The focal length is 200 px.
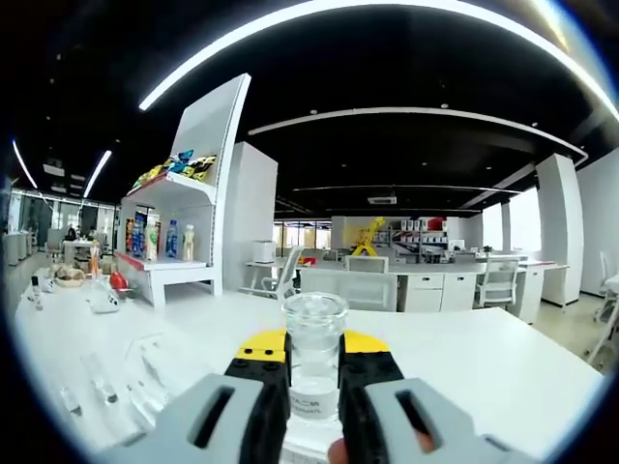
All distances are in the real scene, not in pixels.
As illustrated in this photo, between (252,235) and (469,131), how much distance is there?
370.9cm

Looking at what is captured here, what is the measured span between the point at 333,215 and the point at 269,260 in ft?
10.480

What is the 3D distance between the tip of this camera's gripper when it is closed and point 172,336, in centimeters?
55.7

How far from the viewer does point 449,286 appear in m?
1.742

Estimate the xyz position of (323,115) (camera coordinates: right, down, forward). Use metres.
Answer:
(0.083, -1.545, 2.380)

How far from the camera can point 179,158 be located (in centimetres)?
74.8

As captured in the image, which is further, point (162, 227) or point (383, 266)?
point (383, 266)

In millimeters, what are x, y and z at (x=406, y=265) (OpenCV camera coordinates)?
(1233, 450, 2612)

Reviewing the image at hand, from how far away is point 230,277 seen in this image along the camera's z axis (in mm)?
2589

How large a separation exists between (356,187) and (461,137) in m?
2.782

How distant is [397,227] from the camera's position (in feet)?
19.921

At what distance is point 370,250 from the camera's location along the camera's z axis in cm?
235.8

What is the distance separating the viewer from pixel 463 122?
201.4 cm

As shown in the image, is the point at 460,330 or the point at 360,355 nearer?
the point at 360,355

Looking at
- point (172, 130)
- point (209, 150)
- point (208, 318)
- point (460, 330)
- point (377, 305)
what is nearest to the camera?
point (460, 330)

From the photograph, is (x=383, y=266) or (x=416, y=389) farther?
(x=383, y=266)

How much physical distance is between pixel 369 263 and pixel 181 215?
1672mm

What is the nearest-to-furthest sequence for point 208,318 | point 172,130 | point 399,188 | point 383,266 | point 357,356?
point 357,356
point 208,318
point 383,266
point 172,130
point 399,188

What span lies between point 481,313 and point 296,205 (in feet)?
15.888

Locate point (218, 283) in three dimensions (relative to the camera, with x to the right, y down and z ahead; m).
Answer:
(-0.493, 0.254, 0.913)

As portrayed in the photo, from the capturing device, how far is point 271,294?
52.12 inches

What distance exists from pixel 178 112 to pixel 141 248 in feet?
8.587

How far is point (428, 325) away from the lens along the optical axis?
1.943ft

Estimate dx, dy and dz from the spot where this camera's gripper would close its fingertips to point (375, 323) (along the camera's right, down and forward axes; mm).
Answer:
(198, 269, 533)

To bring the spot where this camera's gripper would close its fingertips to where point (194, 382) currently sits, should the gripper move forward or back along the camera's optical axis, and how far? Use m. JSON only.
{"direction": "forward", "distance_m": 0.132}

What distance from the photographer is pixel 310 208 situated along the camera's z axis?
5.317m

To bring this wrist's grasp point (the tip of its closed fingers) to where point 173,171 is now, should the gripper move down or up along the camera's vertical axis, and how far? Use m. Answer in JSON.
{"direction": "up", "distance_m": 0.322}
